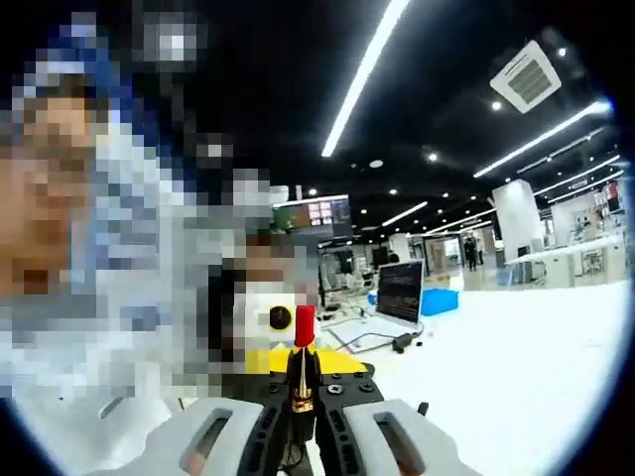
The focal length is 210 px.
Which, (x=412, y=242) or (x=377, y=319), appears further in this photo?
(x=412, y=242)

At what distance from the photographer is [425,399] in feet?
0.88

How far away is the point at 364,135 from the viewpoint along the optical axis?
2.83m

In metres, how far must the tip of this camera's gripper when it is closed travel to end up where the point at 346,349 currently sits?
0.58

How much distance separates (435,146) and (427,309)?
11.518 ft

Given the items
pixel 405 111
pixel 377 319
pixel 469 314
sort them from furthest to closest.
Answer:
pixel 405 111 > pixel 377 319 > pixel 469 314

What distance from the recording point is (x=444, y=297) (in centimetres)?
81.1

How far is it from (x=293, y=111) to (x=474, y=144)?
3455mm

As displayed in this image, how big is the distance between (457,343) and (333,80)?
2605 millimetres

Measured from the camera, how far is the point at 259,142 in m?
2.77

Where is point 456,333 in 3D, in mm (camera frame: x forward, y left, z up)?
(517, -487, -280)

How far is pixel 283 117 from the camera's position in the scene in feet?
7.78

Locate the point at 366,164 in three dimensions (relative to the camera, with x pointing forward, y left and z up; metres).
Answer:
(3.565, -1.089, 1.562)

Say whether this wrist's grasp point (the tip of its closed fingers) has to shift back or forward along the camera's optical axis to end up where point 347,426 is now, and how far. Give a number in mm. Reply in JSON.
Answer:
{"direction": "back", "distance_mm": 81}

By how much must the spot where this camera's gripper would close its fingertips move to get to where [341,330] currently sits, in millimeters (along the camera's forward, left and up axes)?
(744, -139, -311)

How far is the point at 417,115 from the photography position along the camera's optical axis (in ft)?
7.65

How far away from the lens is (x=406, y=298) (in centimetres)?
71.9

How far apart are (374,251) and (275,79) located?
4806 millimetres

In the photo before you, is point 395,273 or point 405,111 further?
point 405,111

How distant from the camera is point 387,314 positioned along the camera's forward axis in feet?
2.72

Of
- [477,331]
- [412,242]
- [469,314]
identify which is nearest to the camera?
[477,331]

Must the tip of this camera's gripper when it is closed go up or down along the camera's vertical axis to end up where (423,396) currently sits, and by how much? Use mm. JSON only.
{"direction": "down", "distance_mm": 226}

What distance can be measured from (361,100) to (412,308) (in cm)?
263.1

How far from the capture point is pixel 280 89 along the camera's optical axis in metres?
1.92

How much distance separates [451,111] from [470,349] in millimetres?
3389

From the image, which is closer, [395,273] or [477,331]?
[477,331]

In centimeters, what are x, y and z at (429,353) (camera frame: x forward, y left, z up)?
(45.3, -33.2, -28.9)
